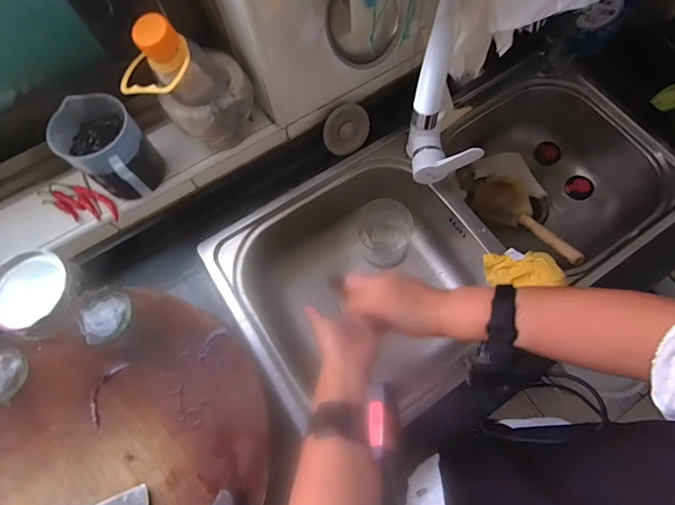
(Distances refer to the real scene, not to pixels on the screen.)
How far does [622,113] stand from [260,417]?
79.8cm

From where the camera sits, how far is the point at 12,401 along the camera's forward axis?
1.720 feet

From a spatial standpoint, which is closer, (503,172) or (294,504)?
(294,504)

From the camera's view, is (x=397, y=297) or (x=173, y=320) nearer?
(x=397, y=297)

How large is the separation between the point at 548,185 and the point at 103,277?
0.901m

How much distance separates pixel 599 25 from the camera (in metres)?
0.699

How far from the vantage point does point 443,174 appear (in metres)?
0.606

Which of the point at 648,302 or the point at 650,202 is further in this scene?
the point at 650,202

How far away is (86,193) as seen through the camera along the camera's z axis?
1.886 feet

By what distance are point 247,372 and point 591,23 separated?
0.847m

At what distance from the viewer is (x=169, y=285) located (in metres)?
0.782

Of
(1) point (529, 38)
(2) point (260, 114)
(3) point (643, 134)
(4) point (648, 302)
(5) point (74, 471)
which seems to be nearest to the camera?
(4) point (648, 302)

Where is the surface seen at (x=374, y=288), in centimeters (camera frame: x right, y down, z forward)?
(4.2, 4.0, 43.9)

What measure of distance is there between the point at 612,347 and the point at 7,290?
599 mm

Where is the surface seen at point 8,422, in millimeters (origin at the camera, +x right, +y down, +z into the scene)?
(-416, 216, 515)

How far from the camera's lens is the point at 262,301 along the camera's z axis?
0.646m

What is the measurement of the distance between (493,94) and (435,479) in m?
0.661

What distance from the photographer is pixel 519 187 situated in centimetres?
77.6

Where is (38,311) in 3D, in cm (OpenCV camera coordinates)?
(-30.4, 6.0, 41.0)

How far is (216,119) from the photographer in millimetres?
516

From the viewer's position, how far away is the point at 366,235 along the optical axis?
30.73 inches

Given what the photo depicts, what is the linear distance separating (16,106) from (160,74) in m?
0.387

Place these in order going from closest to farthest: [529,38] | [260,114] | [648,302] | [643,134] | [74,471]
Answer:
1. [648,302]
2. [74,471]
3. [260,114]
4. [643,134]
5. [529,38]
